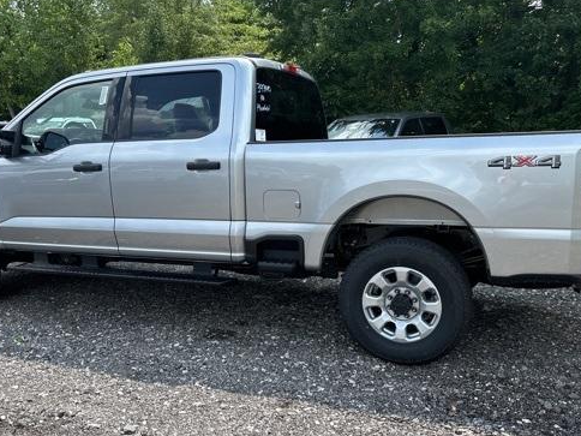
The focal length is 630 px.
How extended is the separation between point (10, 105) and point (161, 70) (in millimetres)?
18191

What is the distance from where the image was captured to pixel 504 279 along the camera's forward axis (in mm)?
3947

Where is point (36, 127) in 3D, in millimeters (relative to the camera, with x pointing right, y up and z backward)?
(-2142, 758, -5312)

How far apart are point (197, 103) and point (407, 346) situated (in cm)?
232

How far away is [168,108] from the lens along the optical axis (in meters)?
4.85

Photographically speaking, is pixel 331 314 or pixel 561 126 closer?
pixel 331 314

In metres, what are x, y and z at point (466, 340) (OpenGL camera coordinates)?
(1.28, -0.89, -4.62)

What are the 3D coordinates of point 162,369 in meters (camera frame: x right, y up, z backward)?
(-0.87, -1.02, -4.22)

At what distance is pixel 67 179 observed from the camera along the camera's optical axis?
5.03 meters

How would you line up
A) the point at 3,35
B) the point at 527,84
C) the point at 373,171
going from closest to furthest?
1. the point at 373,171
2. the point at 527,84
3. the point at 3,35

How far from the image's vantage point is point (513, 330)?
15.7 feet

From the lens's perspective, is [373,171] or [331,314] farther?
[331,314]

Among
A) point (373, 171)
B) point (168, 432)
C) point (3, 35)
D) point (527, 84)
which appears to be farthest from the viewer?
point (3, 35)

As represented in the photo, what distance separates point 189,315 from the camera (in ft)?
17.5

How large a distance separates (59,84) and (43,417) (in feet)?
9.31

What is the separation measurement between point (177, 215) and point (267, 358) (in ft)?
4.08

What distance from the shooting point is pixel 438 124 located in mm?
11178

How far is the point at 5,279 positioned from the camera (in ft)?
21.8

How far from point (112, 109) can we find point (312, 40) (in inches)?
416

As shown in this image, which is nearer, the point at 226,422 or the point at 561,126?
the point at 226,422

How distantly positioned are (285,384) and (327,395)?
31 cm

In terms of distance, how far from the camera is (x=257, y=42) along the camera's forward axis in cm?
2185

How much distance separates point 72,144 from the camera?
5070mm
